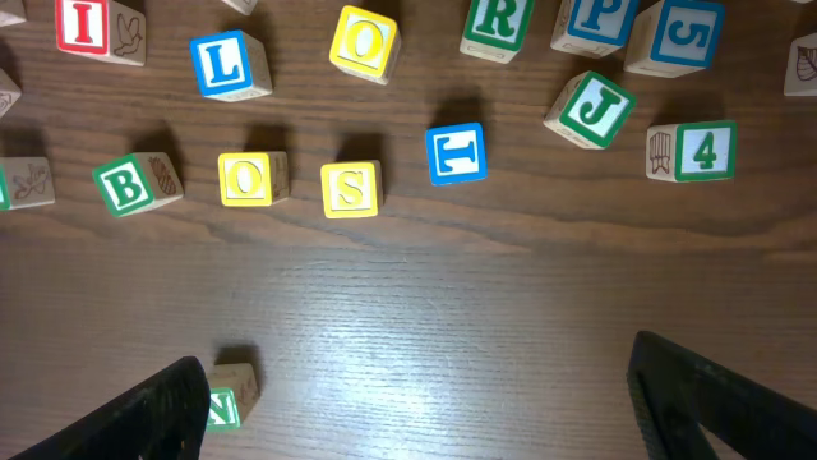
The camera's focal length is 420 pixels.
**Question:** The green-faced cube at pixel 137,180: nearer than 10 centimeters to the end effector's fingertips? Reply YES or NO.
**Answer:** NO

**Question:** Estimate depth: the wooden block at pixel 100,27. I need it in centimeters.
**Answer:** 22.1 centimeters.

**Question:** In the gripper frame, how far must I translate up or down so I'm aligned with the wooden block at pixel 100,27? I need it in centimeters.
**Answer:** Around 7.8 centimeters up, I think.

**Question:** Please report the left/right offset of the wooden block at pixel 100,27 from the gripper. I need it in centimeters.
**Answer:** Estimate: 16.5 centimeters left.

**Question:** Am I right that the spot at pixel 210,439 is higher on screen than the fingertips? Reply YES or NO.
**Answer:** NO.

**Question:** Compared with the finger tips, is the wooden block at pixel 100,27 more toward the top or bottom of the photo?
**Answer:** The wooden block at pixel 100,27 is nearer the top of the photo than the finger tips.

